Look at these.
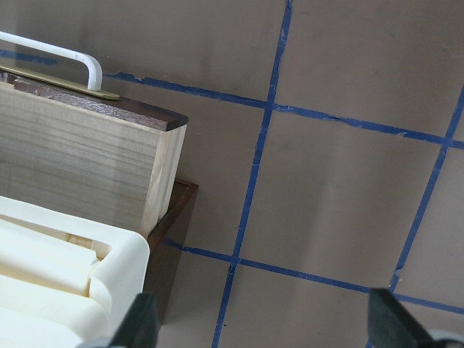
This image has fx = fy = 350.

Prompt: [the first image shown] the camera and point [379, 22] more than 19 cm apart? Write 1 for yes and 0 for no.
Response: 1

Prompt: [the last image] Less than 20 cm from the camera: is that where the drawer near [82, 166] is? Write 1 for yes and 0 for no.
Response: 0

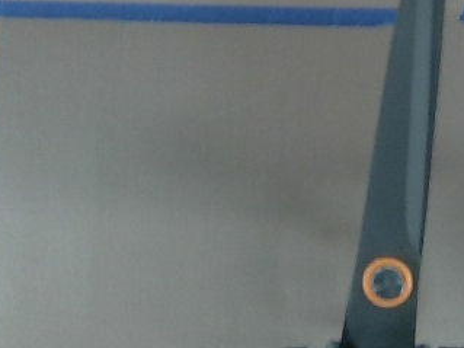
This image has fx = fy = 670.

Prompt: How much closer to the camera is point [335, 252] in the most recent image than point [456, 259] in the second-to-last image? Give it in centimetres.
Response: 13.4 cm

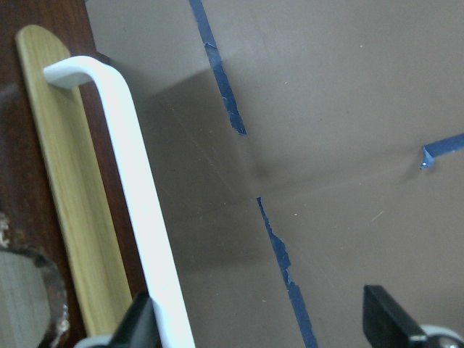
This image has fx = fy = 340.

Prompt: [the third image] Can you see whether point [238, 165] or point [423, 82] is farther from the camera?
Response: point [238, 165]

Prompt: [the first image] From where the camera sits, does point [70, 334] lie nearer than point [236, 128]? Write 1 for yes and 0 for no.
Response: 1

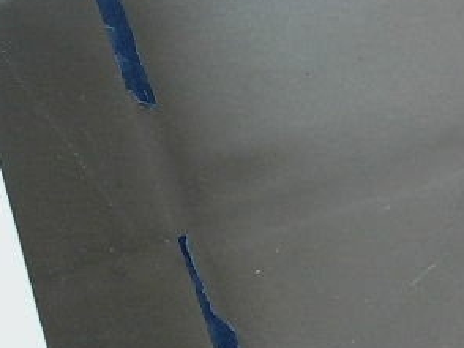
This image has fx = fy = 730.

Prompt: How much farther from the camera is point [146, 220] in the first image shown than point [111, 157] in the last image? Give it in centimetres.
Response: 5.0 cm

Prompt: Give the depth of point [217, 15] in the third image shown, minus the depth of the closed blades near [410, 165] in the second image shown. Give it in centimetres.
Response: 13.6 cm

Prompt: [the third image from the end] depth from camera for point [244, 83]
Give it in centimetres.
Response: roughly 36.8 cm

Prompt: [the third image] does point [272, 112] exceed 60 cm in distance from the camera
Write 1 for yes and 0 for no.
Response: 0

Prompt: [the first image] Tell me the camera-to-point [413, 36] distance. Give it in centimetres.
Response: roughly 42.2 cm

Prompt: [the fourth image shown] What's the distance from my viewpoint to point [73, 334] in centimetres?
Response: roughly 30.1 cm

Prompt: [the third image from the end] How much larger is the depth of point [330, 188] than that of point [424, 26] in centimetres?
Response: roughly 21.8 cm

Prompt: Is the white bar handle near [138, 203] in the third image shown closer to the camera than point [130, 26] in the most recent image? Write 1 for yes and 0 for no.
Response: 1

